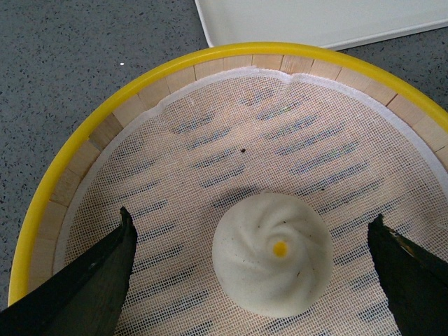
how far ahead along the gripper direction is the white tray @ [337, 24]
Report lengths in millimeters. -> 199
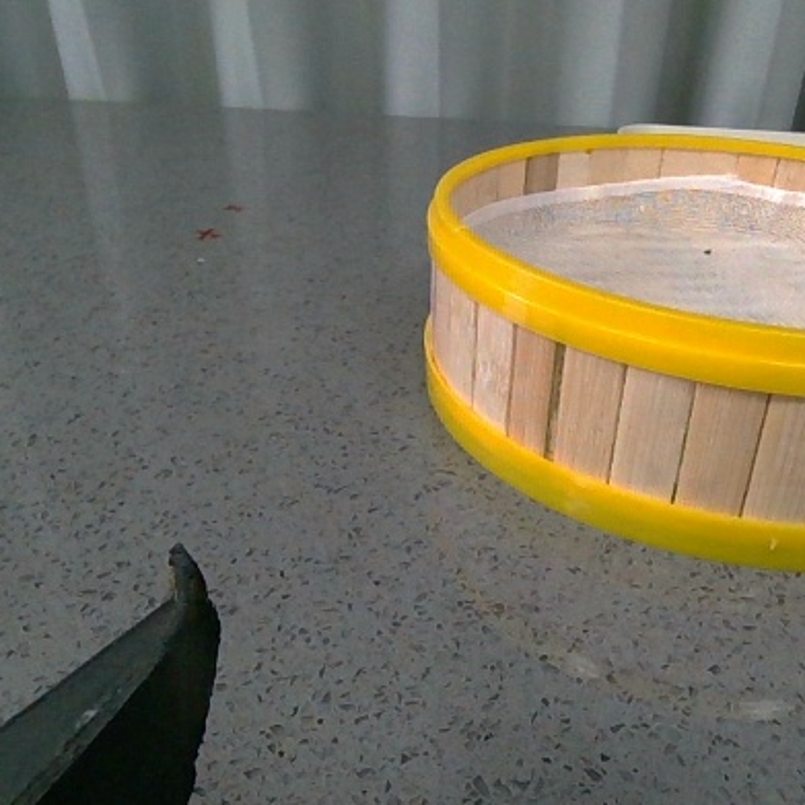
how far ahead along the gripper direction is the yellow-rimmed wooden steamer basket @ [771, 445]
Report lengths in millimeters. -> 95
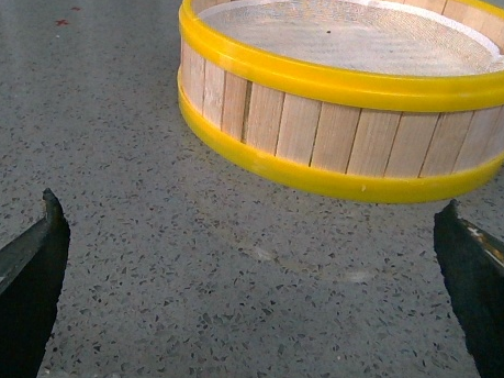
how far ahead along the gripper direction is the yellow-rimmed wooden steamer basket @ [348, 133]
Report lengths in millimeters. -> 96
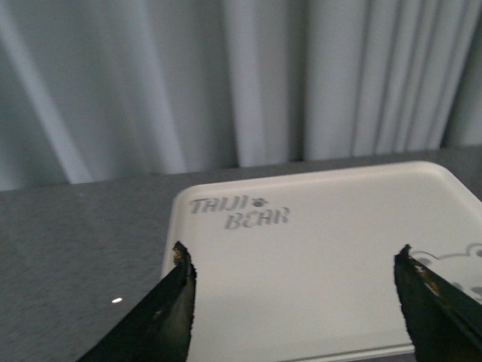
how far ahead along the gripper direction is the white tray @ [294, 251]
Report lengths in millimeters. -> 227
